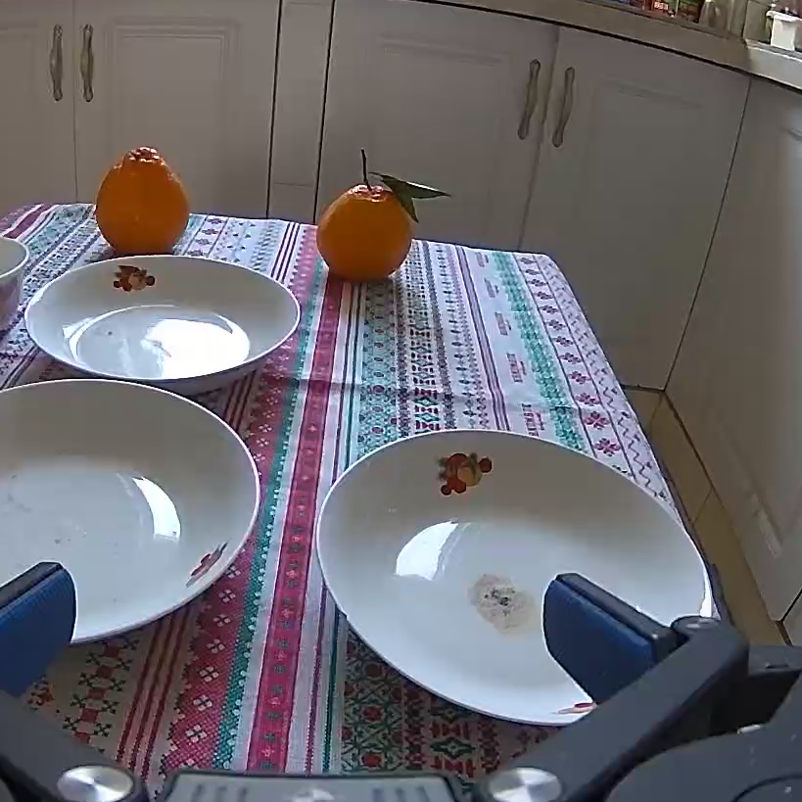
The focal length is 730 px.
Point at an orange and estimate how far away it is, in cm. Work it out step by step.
Location: (143, 210)
Edge pixels: (103, 235), (178, 179)
Size in the image = √((178 − 103)² + (235 − 179)²) = 94 px
True size ≈ 8.0 cm
Depth = focal length × true size / size in the image = 730 × 8.0 / 94 = 62.1 cm
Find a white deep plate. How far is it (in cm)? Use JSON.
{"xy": [187, 324], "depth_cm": 50.6}
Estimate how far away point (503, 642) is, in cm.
29.3
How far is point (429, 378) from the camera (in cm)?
48.7
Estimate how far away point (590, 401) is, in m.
0.48
